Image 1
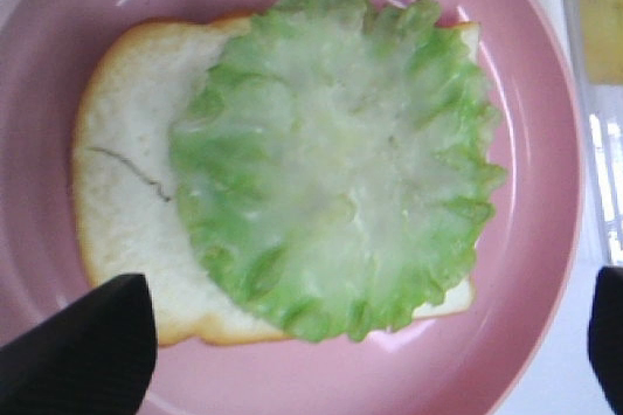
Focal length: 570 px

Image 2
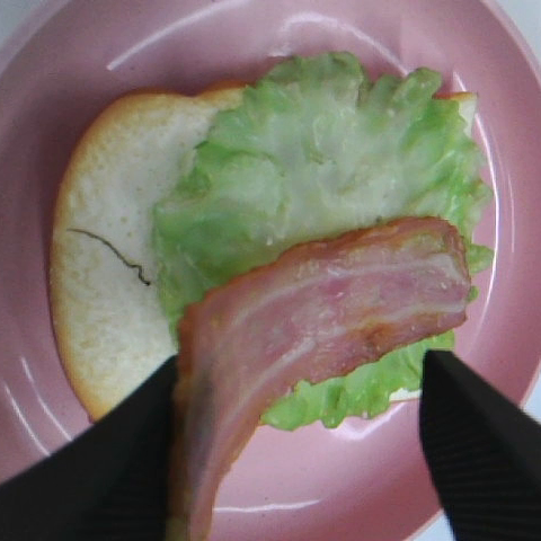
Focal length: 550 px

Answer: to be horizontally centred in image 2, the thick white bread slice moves right.
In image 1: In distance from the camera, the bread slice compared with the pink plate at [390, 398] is closer.
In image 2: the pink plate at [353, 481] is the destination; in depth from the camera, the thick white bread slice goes farther
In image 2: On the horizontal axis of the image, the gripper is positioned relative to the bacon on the left.
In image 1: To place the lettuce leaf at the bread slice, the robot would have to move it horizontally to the left in the image.
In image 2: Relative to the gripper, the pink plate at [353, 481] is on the right.
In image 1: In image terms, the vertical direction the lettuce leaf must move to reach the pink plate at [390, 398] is down.
